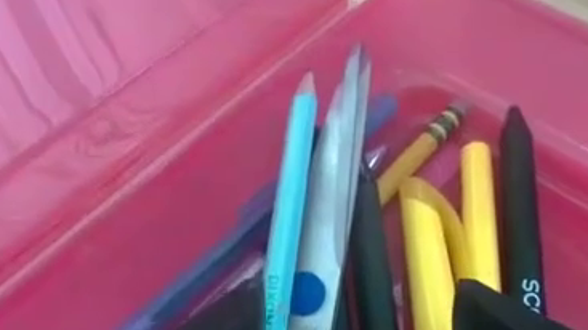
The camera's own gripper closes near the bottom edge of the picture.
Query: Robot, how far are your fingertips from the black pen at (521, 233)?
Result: Something like 2 in.
